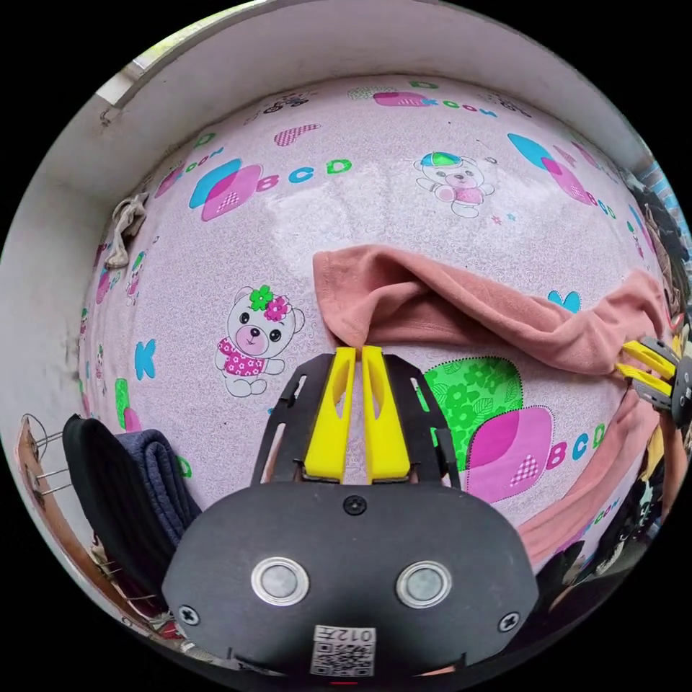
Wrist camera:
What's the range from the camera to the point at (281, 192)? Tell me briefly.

It's roughly 26.1 centimetres from the lens.

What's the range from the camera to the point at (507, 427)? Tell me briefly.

It's roughly 19.2 centimetres from the lens.

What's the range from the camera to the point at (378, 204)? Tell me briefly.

It's roughly 23.4 centimetres from the lens.

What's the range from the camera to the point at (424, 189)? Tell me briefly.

It's roughly 22.4 centimetres from the lens.

